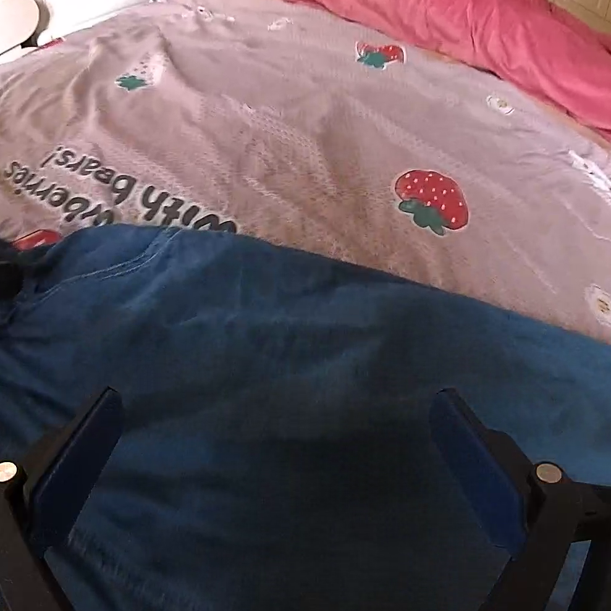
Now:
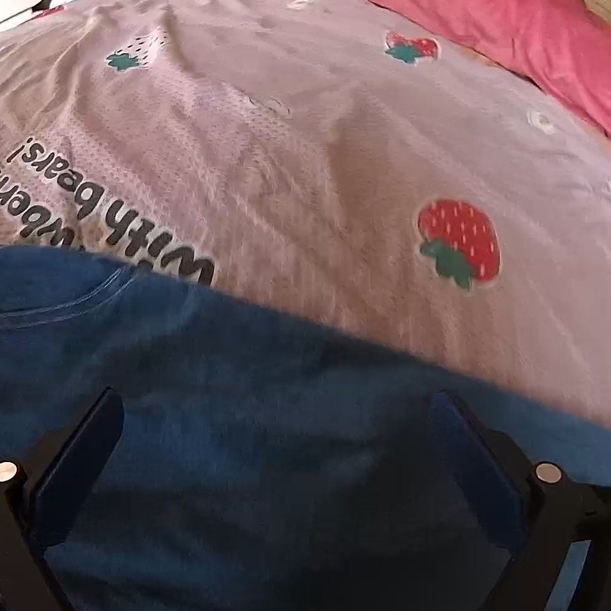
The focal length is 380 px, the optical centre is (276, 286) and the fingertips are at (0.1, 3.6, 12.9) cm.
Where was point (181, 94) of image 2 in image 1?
[189, 105]
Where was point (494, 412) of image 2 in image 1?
[474, 321]
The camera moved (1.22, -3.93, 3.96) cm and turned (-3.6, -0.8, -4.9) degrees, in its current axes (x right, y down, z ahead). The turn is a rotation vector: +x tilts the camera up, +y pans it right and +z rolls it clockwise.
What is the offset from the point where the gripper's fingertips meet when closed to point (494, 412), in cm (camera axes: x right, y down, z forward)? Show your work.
In image 1: (474, 321)
Lens distortion: too large to triangulate
Depth: about 13.4 cm
Right of the camera: about 9.1 cm
Down from the camera: about 5.3 cm
Offset = (right, down, depth) - fingertips = (9.1, 5.3, 13.4) - (0.1, 3.6, 12.9) = (9.0, 1.7, 0.5) cm
Between the fingers? no
